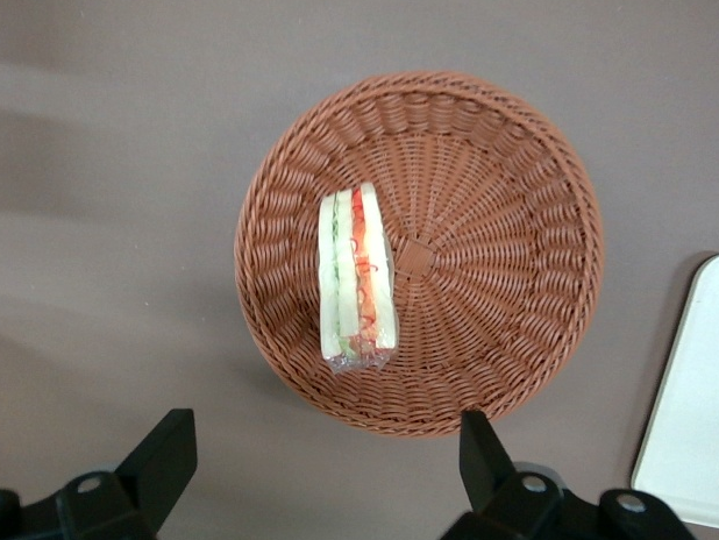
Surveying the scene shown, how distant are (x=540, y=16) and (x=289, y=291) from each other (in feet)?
1.059

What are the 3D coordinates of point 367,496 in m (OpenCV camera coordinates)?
(0.007, 0.222, 0.440)

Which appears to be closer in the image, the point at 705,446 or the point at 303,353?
the point at 303,353

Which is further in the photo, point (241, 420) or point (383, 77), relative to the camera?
point (241, 420)

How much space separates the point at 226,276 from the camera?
41.2 cm

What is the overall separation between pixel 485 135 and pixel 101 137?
33.1cm

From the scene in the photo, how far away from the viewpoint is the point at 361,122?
36.6 centimetres

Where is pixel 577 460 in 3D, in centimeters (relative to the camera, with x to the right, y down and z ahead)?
(21.4, 18.7, 43.7)

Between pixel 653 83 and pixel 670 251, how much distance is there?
0.152 metres

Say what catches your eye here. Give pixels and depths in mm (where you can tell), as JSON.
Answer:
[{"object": "round reddish-brown wicker basket", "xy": [503, 196], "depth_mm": 390}, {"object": "clear-wrapped triangular sandwich", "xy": [356, 277]}]

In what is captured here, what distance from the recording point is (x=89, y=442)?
43.1 cm

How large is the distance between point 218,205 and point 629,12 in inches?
15.62

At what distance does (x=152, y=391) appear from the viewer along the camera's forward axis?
42.5 cm

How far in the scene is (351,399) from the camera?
383mm

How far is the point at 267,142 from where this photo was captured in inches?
15.67

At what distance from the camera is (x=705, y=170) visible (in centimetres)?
40.4

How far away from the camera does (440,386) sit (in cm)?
40.2

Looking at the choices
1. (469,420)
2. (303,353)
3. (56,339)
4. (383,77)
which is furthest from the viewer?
(56,339)
